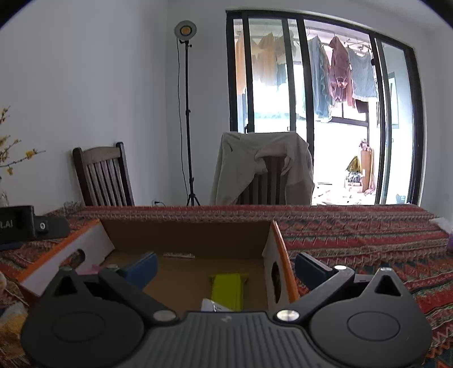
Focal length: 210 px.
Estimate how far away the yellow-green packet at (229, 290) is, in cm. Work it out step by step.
Actual size ~ 4.0 cm
Opposite edges: (211, 289), (243, 292)
Apparent size = sqrt((243 - 211)**2 + (292 - 289)**2) = 32 px
Depth = focal length * actual size / apparent size = 210 * 4.0 / 32 = 26.2 cm
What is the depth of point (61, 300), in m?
0.051
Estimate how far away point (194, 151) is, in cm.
181.2
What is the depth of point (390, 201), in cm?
198.6
